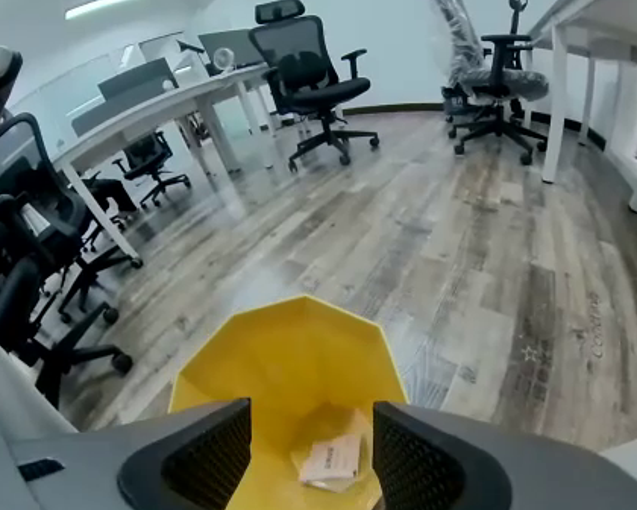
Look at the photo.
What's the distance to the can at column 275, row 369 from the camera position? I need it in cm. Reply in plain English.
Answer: It's roughly 27 centimeters from the lens.
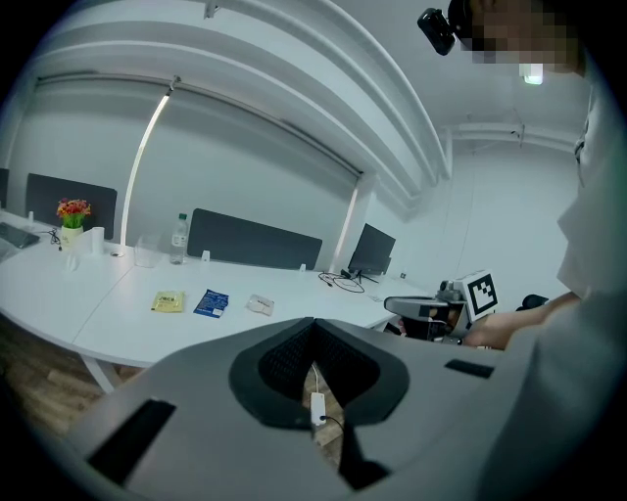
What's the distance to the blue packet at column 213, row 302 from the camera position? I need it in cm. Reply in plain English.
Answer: It's roughly 39 centimeters from the lens.
